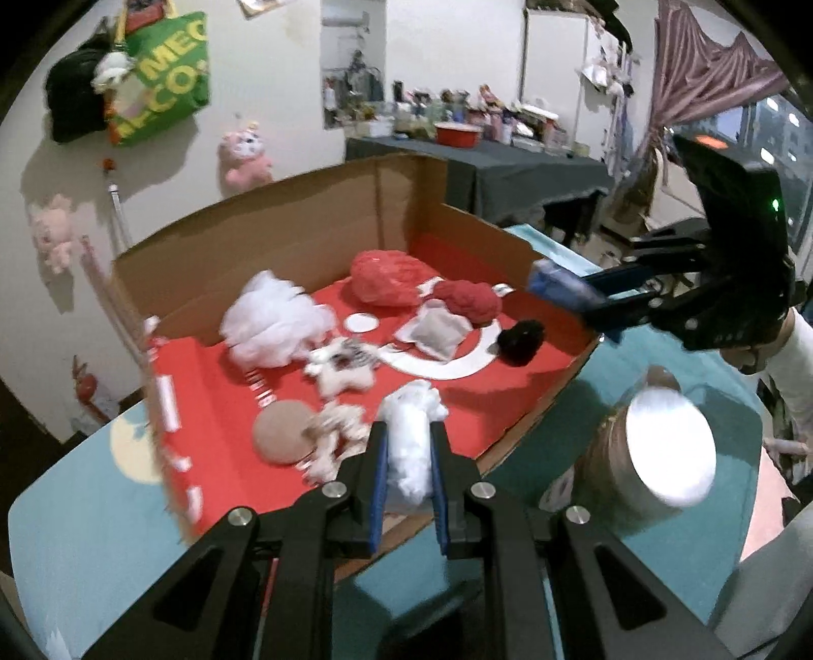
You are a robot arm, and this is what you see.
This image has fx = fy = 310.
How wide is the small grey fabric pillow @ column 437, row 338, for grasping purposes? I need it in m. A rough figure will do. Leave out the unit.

0.05

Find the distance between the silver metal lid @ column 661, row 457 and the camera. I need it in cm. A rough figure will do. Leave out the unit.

8

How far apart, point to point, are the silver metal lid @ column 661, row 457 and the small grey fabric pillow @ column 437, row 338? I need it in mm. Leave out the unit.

216

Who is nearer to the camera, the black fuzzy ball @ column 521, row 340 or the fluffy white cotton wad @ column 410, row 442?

fluffy white cotton wad

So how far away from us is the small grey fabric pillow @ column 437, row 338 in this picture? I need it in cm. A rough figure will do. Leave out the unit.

28

